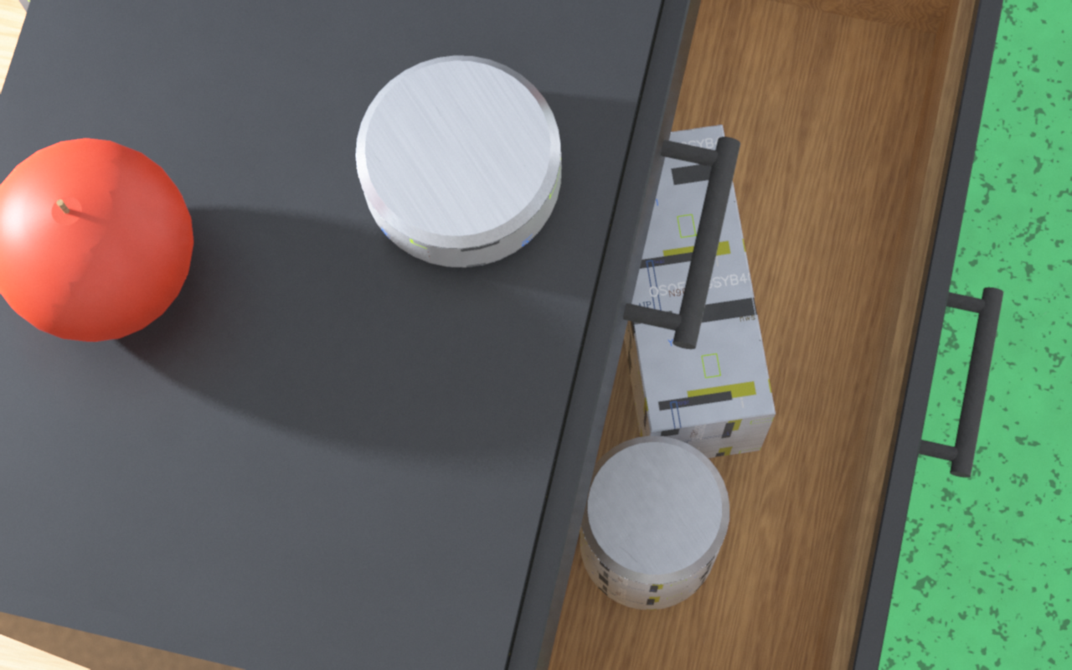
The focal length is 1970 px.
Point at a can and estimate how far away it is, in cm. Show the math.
Location: (460, 161)
Edge pixels: (458, 56), (458, 266)
Size in pixels = 266 − 56 = 210 px
True size ≈ 8.8 cm
Distance = focal length × true size ÷ size in pixels = 1970 × 8.8 ÷ 210 = 82.6 cm
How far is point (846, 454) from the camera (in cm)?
108.4
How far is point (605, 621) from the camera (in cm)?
106.3
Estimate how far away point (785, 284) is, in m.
1.110
